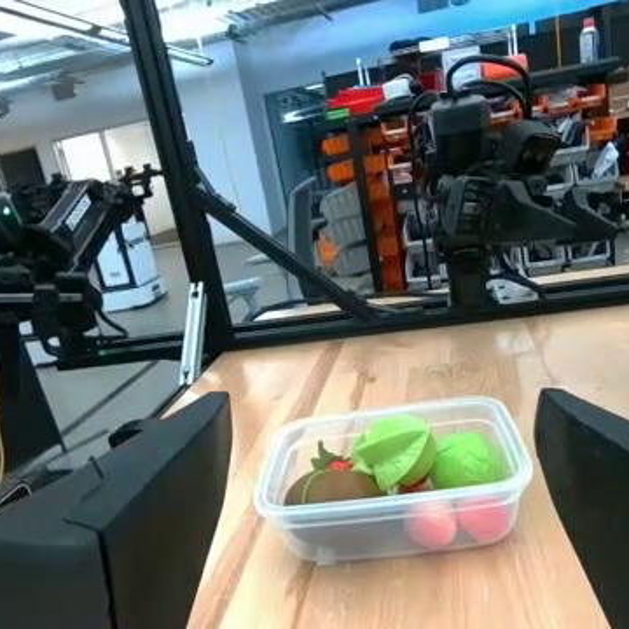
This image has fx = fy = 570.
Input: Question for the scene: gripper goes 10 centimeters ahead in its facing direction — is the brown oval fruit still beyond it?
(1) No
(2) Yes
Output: (2)
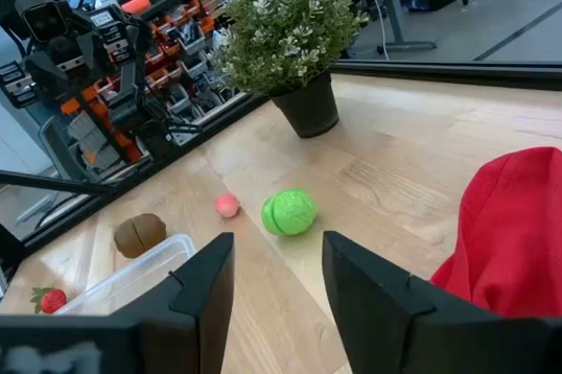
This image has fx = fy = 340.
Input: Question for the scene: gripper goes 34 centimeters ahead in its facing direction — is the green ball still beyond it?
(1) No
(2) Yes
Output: (1)
